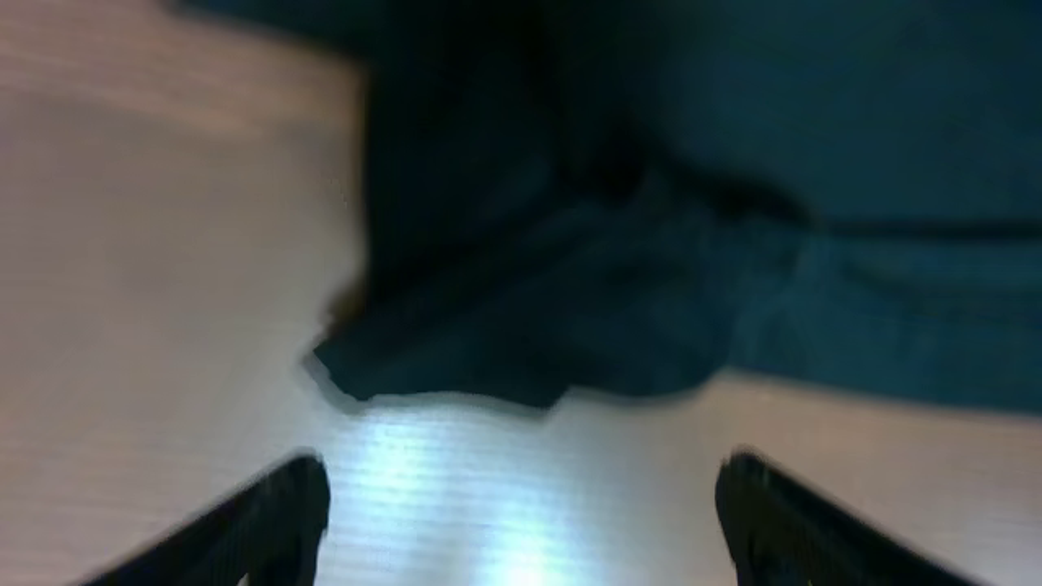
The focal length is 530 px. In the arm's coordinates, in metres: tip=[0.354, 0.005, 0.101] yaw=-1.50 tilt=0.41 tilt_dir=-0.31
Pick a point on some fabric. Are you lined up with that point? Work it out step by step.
Fabric: pixel (696, 186)
Spot straight below the gripper: (477, 358)
Gap right in the picture: about 0.085 m
Gap up in the picture: about 0.067 m
Picture right, in the arm's axes = (cos(yaw), sin(yaw)) = (cos(-1.50), sin(-1.50)) = (0.071, -0.997)
Picture up, in the arm's axes = (-sin(yaw), cos(yaw)) = (0.997, 0.071)
Move = gap right * picture right + gap up * picture up = 0.085 * (0.071, -0.997) + 0.067 * (0.997, 0.071) = (0.073, -0.080) m
Target = tip + move = (0.354, 0.005) + (0.073, -0.080) = (0.427, -0.075) m
Length of the move = sqrt(0.073^2 + (-0.080)^2) = 0.108 m
Lined up (within 0.02 m)? 0.108 >= 0.02, so no
